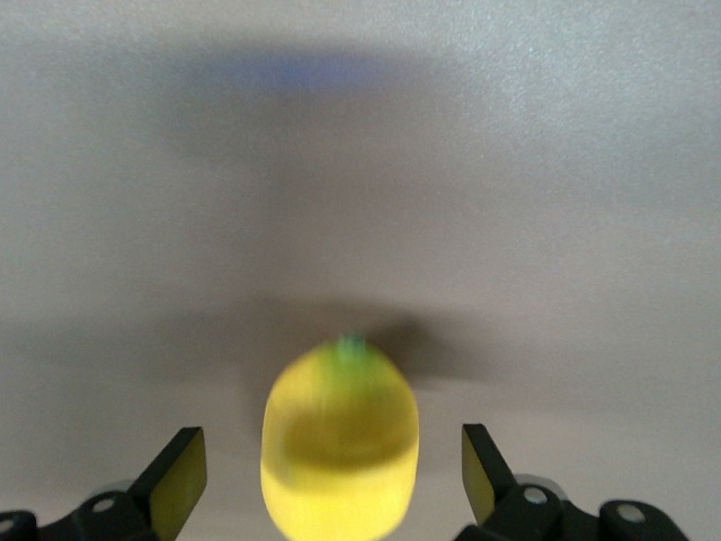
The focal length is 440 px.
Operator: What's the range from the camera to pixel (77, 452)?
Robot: Approximately 23.3 cm.
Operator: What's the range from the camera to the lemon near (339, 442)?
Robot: Approximately 13.9 cm.
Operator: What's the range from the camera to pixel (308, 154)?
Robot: Approximately 15.7 cm.
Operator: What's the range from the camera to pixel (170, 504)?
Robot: Approximately 12.2 cm.
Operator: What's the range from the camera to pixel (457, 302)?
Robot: Approximately 17.7 cm.
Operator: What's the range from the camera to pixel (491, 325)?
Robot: Approximately 18.0 cm.
